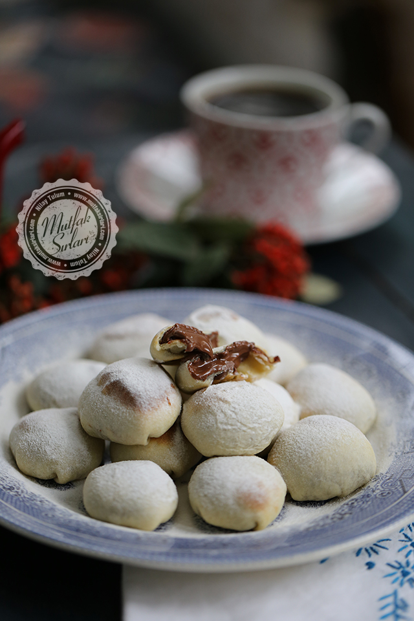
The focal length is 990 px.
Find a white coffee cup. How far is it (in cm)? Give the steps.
Position in the image: (270, 142)
Edge pixels: (198, 152), (389, 123)
Span in the image = sqrt((389 - 198)^2 + (152 - 123)^2) = 193 px
Real span ≈ 9.6 cm
Depth = focal length * real span / span in the image = 990 * 9.6 / 193 = 49.2 cm
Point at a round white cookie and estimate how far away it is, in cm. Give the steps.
Position in the image: (323, 458)
Edge pixels: (267, 458), (374, 459)
Span in the image = sqrt((374 - 267)^2 + (459 - 458)^2) = 107 px
Real span ≈ 3.7 cm
Depth = focal length * real span / span in the image = 990 * 3.7 / 107 = 34.2 cm
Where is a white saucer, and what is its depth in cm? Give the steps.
Position in the image: (338, 196)
Edge pixels: (119, 173), (398, 198)
Span in the image = sqrt((398 - 119)^2 + (198 - 173)^2) = 280 px
Real span ≈ 15.1 cm
Depth = focal length * real span / span in the image = 990 * 15.1 / 280 = 53.4 cm
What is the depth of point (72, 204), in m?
0.336
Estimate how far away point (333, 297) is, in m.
0.465
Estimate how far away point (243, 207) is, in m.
0.503
